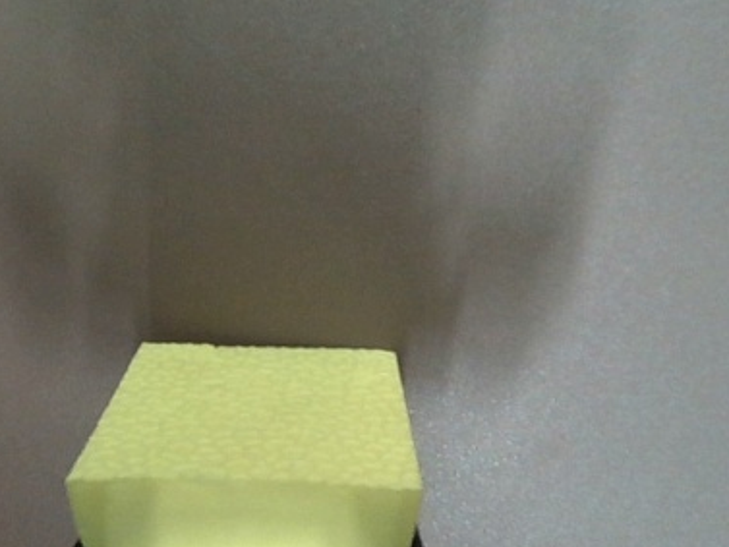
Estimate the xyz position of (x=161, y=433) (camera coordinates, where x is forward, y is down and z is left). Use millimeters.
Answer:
(133, 29, 37)

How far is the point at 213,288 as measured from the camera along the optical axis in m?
0.177

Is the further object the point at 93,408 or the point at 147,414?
the point at 93,408

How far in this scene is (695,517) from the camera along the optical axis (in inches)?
7.27

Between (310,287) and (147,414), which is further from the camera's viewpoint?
(310,287)

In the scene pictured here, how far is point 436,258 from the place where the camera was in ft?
0.566

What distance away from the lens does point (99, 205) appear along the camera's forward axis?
17.4 cm

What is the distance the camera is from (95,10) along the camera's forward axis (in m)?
0.163

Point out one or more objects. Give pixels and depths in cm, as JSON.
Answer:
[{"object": "yellow block", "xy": [250, 534], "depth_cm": 12.3}]

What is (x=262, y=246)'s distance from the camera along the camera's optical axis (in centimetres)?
17.4

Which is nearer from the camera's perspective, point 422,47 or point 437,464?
point 422,47

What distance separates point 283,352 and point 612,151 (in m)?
0.085

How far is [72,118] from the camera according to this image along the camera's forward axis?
16.9 cm

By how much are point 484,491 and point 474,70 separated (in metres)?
0.100

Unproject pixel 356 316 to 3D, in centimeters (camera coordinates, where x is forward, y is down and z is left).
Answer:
(17.7, 1.0, 0.2)

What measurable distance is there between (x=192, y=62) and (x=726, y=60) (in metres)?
0.112

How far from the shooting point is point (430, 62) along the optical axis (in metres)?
0.162

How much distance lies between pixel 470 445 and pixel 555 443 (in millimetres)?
20
